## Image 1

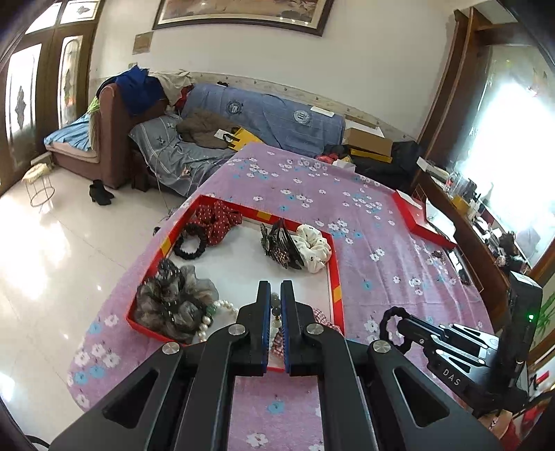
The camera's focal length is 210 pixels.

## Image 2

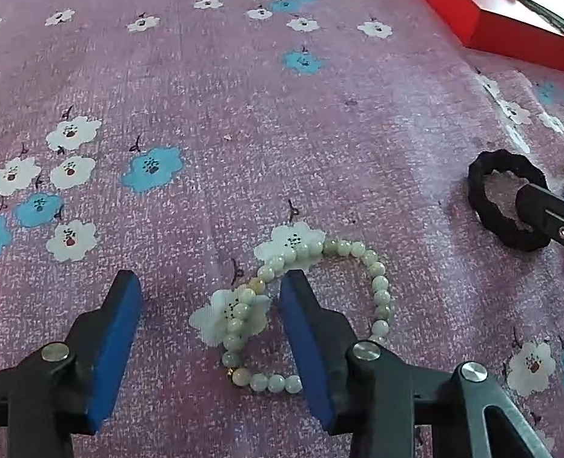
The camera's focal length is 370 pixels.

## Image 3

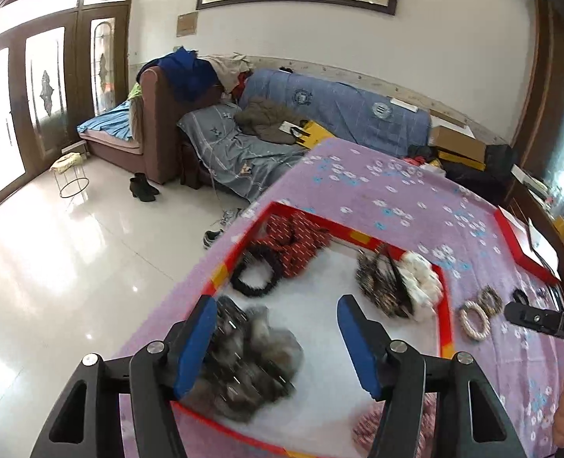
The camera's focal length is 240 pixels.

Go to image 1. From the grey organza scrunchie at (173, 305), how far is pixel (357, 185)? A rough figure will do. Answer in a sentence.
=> Measured point to point, the grey organza scrunchie at (173, 305) and pixel (357, 185) are 71 cm apart.
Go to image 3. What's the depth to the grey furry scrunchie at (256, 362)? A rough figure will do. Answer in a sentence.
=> The image puts the grey furry scrunchie at (256, 362) at a depth of 16 cm.
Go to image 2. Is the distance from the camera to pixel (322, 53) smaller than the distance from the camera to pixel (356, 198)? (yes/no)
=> No
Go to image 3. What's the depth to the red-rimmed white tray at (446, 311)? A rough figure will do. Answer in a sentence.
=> Measured from the camera, the red-rimmed white tray at (446, 311) is 23 cm away.
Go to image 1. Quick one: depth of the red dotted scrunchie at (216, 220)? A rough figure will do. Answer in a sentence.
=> Looking through the camera, the red dotted scrunchie at (216, 220) is about 33 cm away.
